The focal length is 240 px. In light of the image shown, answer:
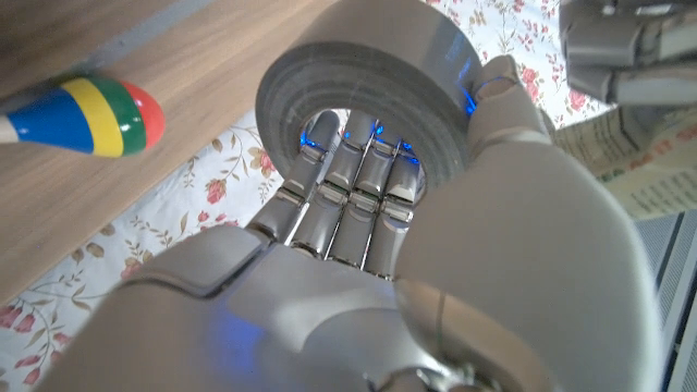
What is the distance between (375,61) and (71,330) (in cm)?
59.1

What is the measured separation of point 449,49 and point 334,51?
0.143ft

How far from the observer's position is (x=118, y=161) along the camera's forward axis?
29.4cm

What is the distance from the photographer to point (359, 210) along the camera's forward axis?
0.114m

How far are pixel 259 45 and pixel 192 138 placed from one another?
6.83 inches

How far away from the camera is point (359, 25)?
0.274 ft

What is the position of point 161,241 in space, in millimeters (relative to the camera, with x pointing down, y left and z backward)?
(60, 337, -427)

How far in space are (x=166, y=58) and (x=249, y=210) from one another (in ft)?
0.914

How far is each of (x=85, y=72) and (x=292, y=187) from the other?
0.705 feet

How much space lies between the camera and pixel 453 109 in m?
0.092

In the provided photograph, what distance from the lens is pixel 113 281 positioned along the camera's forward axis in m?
0.404

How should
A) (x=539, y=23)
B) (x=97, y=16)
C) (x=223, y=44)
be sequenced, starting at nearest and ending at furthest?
(x=97, y=16)
(x=223, y=44)
(x=539, y=23)

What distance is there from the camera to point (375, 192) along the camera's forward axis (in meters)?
0.118

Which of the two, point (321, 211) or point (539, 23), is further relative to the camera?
point (539, 23)

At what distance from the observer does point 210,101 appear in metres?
0.348

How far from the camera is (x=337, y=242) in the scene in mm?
108

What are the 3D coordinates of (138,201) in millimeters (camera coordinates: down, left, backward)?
(-4, 369, -418)

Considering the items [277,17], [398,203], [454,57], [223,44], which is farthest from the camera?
[277,17]

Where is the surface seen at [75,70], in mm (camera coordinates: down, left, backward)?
(-94, 210, -183)

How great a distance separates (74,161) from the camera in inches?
9.68

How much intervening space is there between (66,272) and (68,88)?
0.375m

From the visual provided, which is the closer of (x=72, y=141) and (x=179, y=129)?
(x=72, y=141)

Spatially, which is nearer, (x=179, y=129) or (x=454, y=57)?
(x=454, y=57)
